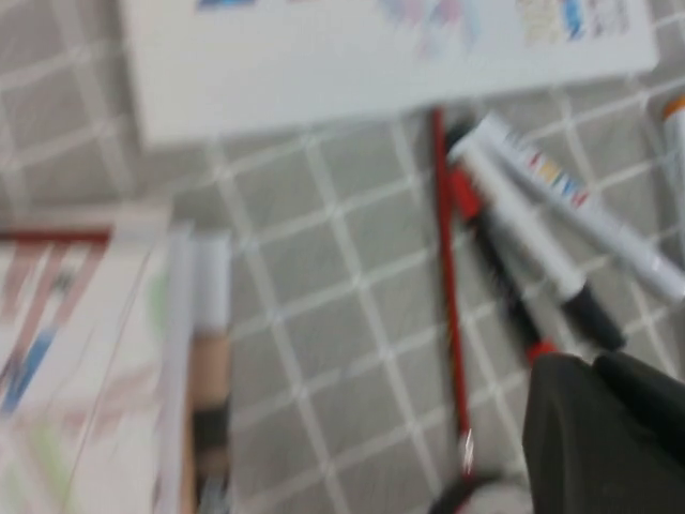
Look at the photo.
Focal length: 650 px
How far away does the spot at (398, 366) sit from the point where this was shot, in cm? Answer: 33.7 cm
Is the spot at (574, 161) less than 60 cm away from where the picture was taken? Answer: Yes
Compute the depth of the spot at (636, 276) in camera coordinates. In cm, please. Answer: 36.0 cm
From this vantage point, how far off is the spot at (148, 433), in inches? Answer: 11.2 in
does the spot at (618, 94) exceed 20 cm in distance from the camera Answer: Yes
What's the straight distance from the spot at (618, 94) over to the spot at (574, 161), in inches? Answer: 2.0 in
